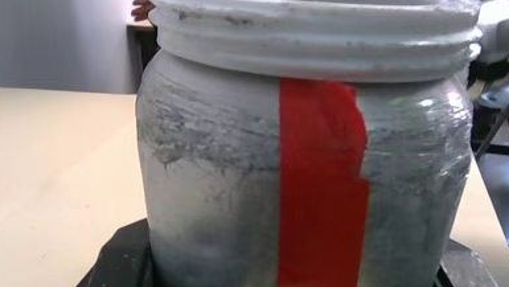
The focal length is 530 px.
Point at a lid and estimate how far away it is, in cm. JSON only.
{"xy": [280, 23], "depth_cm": 5.6}
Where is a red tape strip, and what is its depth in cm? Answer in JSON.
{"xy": [324, 191], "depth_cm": 5.9}
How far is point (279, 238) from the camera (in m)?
0.061
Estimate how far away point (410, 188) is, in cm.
6.0
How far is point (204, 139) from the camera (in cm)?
6.1
